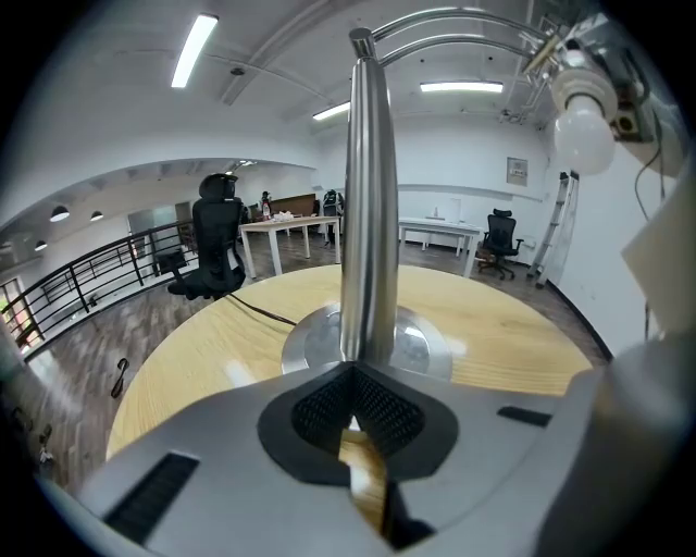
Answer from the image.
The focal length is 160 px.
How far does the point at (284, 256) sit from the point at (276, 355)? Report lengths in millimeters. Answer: Around 3404 millimeters, point to point.
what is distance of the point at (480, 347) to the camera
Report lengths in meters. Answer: It's about 0.156 meters away.
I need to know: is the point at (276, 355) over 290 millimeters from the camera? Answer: no
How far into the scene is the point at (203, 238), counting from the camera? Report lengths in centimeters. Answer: About 81.5 centimeters.
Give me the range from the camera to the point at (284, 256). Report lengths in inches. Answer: 128.1 inches from the camera.
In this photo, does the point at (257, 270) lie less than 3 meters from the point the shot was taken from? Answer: yes
